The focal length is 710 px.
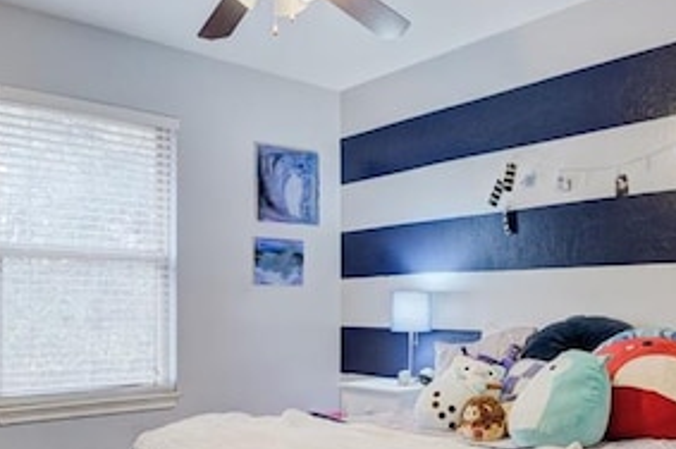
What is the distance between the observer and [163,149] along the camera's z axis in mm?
4085

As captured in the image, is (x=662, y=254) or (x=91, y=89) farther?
(x=91, y=89)

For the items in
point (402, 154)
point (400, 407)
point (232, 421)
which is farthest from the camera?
point (402, 154)

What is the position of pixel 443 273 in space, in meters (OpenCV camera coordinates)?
(0.61, 0.30, 4.09)

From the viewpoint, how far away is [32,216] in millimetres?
3624

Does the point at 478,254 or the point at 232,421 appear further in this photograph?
the point at 478,254

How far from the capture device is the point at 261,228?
4.44 metres

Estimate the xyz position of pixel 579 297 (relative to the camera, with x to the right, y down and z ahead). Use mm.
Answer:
(1177, 361, 3379)

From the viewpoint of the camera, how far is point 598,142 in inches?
134

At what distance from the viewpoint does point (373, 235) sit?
15.1ft

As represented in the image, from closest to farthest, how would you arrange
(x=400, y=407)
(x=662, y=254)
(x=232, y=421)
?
(x=232, y=421) < (x=662, y=254) < (x=400, y=407)

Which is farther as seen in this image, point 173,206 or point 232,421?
point 173,206

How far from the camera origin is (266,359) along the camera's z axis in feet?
14.3

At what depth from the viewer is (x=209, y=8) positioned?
364cm

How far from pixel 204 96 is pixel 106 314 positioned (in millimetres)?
1373

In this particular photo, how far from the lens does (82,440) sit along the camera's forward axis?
11.9 feet

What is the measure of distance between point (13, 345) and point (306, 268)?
1.82m

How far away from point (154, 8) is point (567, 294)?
2445 mm

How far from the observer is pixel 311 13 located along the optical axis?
3711mm

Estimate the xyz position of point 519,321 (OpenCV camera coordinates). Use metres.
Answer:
(0.95, 0.51, 3.64)

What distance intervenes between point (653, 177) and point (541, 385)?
129 centimetres

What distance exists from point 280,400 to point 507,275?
5.41ft

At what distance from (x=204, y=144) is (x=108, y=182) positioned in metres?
0.63
